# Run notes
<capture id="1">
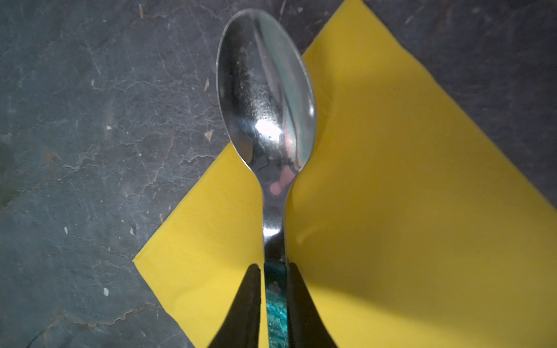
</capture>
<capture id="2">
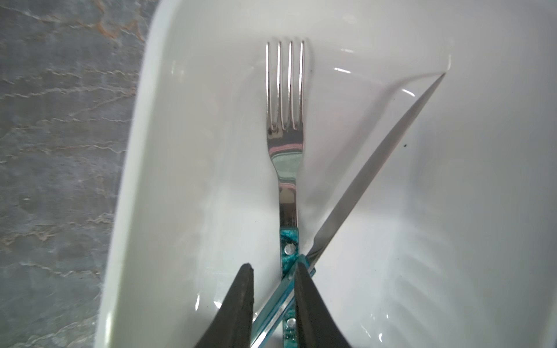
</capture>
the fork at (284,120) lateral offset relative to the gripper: right 0.9 centimeters
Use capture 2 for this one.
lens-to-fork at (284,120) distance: 12.2 centimeters
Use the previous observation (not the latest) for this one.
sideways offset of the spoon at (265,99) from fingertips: left 0.2 centimeters
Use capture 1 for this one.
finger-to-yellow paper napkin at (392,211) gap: 6.3 centimeters
